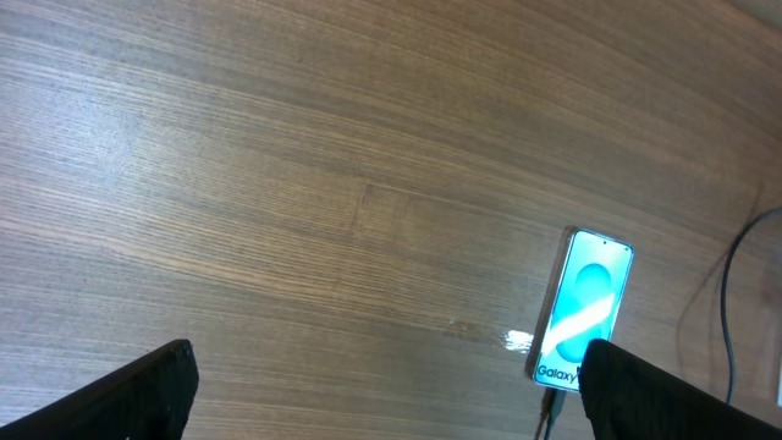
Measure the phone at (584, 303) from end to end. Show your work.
Physical size: about 14.6 cm
Edge pixels: (560, 387), (605, 236)
Apparent size = sqrt((605 - 560)^2 + (387 - 236)^2) = 158 px
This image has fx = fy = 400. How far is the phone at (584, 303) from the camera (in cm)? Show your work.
Distance = focal length * physical size / apparent size = 400 * 14.6 / 158 = 37.0 cm
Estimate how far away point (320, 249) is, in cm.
30.9
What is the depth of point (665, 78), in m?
0.388
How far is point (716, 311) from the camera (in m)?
0.418
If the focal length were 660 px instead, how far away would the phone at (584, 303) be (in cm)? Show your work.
Distance = focal length * physical size / apparent size = 660 * 14.6 / 158 = 61.0 cm
